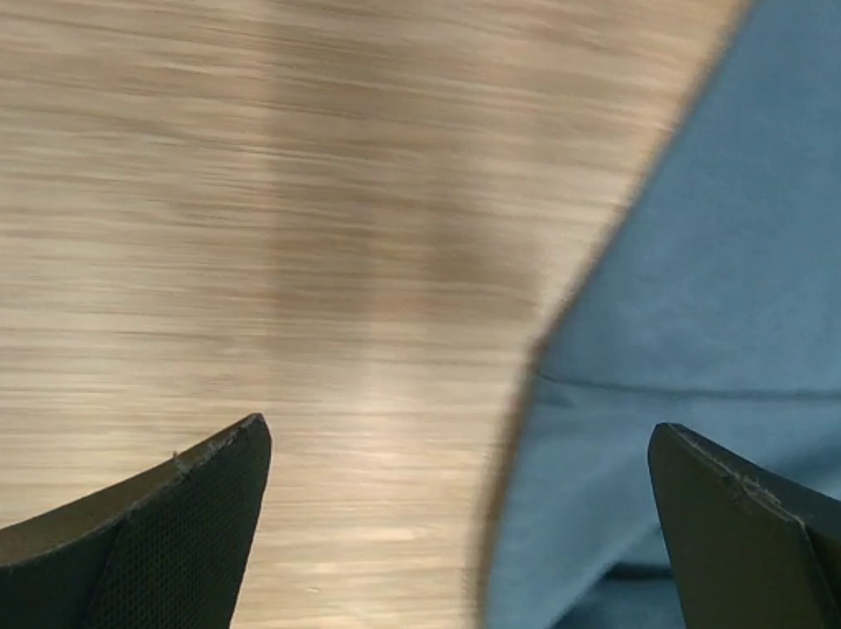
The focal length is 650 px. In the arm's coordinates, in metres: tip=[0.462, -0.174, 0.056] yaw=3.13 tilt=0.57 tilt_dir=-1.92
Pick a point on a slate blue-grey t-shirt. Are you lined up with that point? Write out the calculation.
Slate blue-grey t-shirt: at (795, 296)
Where the gripper would land: (436, 367)
Offset right in the picture ~ 0.113 m
Offset up in the picture ~ 0.016 m
Picture right, in the arm's axes = (cos(yaw), sin(yaw)) = (cos(3.13), sin(3.13)) = (-1.000, 0.012)
Picture up, in the arm's axes = (-sin(yaw), cos(yaw)) = (-0.012, -1.000)
Move = offset right * picture right + offset up * picture up = 0.113 * (-1.000, 0.012) + 0.016 * (-0.012, -1.000) = (-0.113, -0.015) m
New position = tip + move = (0.462, -0.174) + (-0.113, -0.015) = (0.349, -0.189) m
Length of the move = sqrt((-0.113)**2 + (-0.015)**2) = 0.114 m
Lined up (within 0.02 m)? 0.114 >= 0.02, so no
